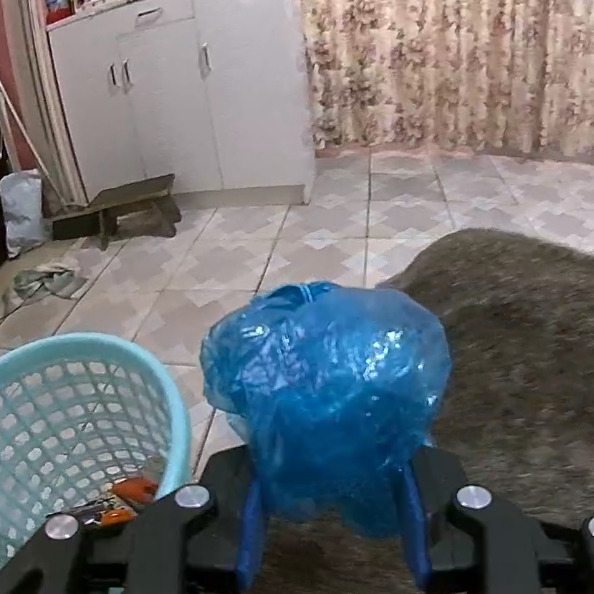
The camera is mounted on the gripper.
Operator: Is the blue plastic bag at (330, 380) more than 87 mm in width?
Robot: nope
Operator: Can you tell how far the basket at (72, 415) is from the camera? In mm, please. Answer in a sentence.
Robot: As far as I can tell, the basket at (72, 415) is 361 mm from the camera.
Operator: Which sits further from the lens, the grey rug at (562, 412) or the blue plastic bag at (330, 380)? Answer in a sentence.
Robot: Of the pair the blue plastic bag at (330, 380) and the grey rug at (562, 412), the one farther out is the grey rug.
